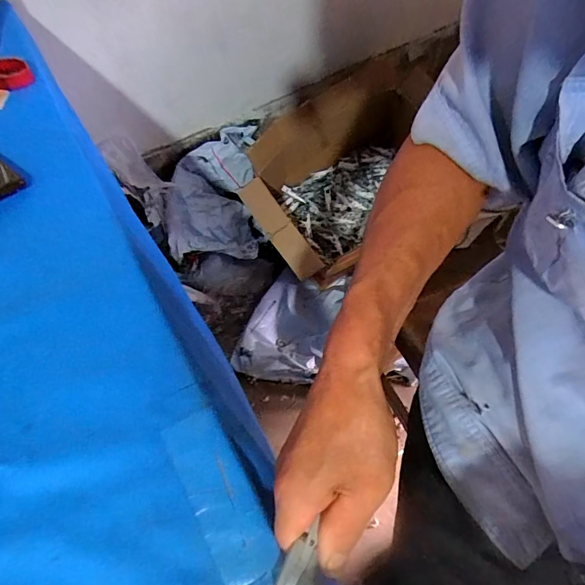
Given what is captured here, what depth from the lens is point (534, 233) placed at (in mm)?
267

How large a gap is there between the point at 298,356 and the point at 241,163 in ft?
1.564

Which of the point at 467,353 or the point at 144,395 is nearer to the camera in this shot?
the point at 144,395

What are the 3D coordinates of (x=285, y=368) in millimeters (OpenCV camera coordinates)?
(-16, 178, 940)

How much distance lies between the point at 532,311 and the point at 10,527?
40.6 cm

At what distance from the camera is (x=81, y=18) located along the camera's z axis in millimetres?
657

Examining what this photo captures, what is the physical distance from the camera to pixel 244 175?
3.164 feet

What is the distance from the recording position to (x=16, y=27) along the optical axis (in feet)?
1.774

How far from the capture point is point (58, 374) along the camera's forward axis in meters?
0.316

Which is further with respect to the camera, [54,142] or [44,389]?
[54,142]

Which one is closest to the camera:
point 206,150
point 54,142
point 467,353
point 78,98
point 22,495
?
point 22,495

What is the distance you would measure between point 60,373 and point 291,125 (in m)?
0.727

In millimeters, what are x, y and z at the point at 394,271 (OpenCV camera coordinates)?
(71, -14, 277)

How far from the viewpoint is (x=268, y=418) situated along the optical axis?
89.3 cm

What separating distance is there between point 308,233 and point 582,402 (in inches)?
30.58

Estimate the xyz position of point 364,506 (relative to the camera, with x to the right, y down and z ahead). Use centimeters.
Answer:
(4.2, 12.6, 23.6)

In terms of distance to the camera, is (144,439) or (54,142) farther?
(54,142)

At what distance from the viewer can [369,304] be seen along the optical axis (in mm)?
265

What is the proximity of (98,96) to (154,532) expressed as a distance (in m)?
0.716

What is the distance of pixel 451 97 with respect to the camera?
0.919 ft

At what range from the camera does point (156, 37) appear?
732 mm

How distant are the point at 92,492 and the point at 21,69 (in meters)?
0.473

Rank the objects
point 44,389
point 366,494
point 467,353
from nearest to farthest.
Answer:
point 366,494 < point 44,389 < point 467,353
